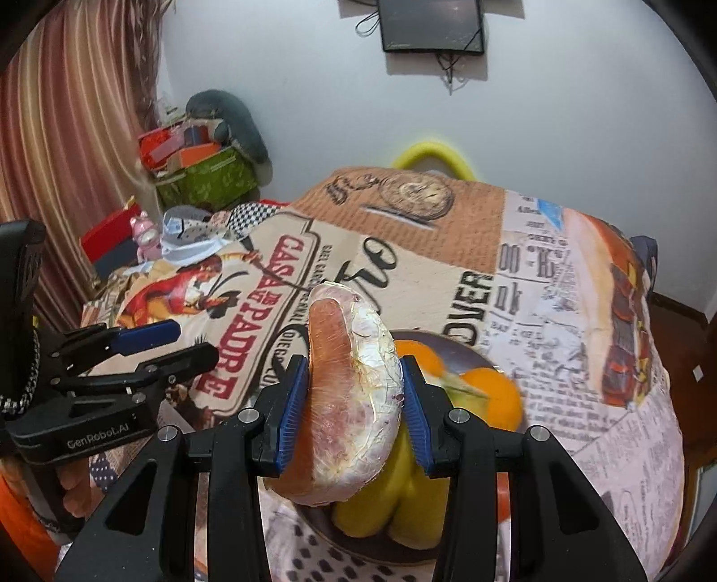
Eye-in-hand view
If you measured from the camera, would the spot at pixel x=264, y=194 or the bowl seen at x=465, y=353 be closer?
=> the bowl seen at x=465, y=353
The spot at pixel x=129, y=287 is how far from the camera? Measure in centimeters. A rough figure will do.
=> 47cm
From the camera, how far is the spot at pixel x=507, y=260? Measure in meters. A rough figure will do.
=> 0.33m
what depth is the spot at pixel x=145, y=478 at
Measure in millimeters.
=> 45mm
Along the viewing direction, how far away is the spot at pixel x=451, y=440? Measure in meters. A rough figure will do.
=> 0.07m
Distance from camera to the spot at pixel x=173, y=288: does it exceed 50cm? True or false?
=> false
